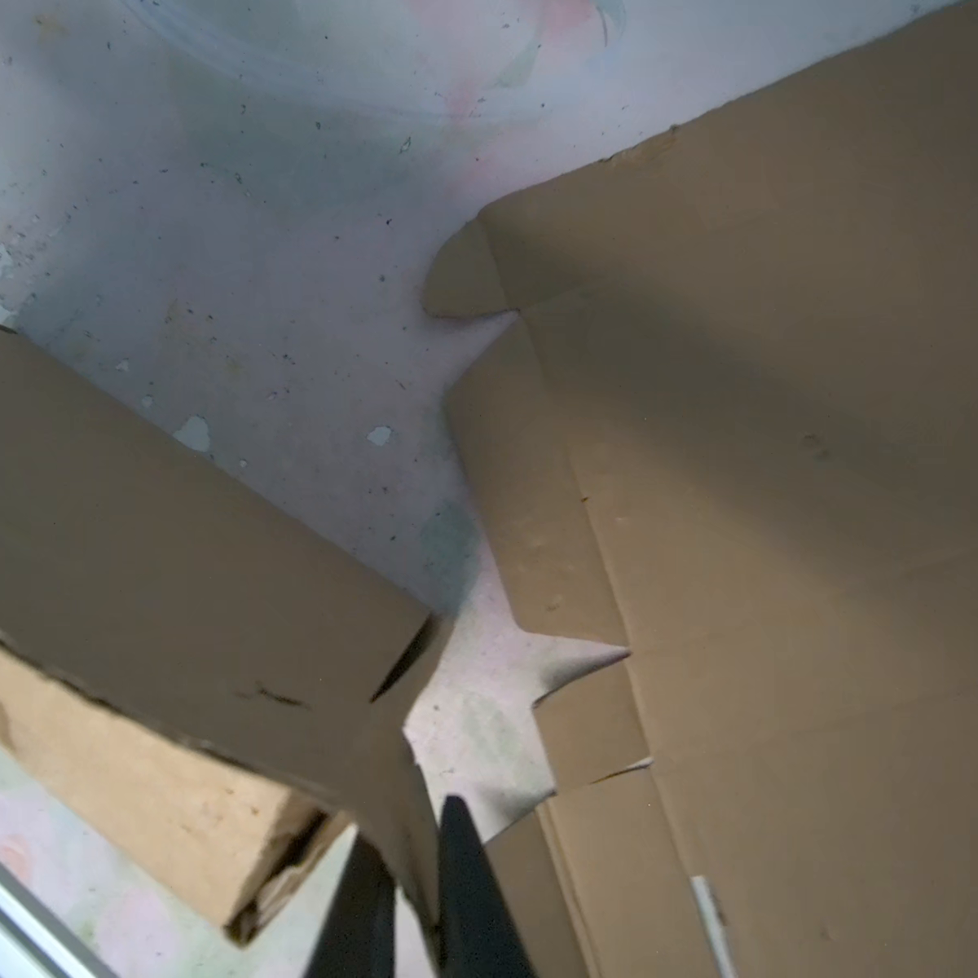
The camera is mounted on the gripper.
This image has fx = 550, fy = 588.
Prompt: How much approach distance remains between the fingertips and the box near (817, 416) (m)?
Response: Roughly 0.177 metres ahead of the tips.

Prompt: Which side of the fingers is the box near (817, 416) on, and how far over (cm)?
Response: Looks like 18.7 centimetres right.

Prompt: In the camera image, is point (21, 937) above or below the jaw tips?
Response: Point (21, 937) appears below the jaw tips in the camera image.

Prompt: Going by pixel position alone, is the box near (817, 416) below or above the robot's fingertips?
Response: The box near (817, 416) appears above the robot's fingertips in the image.

